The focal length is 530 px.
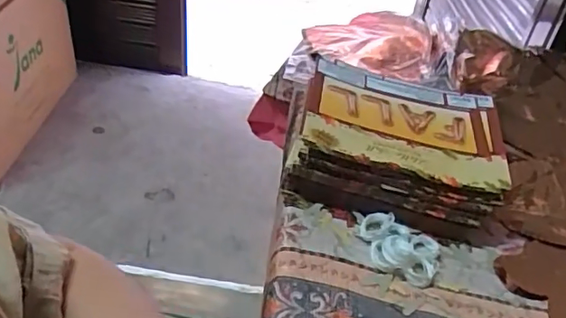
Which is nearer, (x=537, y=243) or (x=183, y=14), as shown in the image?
(x=537, y=243)

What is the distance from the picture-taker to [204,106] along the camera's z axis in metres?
1.853

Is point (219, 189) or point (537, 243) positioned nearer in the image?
point (537, 243)

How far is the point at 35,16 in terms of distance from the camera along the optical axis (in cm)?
145.0

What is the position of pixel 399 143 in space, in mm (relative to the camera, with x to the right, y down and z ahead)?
(117, -16, 537)

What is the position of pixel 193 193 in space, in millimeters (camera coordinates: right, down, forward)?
(-259, 100, 1533)

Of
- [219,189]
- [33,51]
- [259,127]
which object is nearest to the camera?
[259,127]

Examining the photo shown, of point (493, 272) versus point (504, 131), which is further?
point (504, 131)

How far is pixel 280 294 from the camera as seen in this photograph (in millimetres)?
448

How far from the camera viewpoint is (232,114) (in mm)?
1784

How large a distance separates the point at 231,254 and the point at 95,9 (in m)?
0.965

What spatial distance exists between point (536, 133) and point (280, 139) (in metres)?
0.439

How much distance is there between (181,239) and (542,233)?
1040mm

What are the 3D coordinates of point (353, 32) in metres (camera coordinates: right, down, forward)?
(0.101, -0.183, 0.768)

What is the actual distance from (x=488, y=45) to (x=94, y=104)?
136.4 cm

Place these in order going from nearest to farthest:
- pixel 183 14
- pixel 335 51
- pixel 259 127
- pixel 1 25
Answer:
pixel 335 51 → pixel 259 127 → pixel 1 25 → pixel 183 14

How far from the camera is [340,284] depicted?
0.471 m

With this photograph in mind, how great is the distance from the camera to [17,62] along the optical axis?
140.7 cm

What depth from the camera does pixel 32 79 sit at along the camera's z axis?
57.95 inches

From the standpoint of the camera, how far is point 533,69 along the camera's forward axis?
717mm

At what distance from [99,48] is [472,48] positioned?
4.789 feet

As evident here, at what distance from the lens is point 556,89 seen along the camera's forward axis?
0.691m

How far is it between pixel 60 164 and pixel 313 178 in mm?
1290
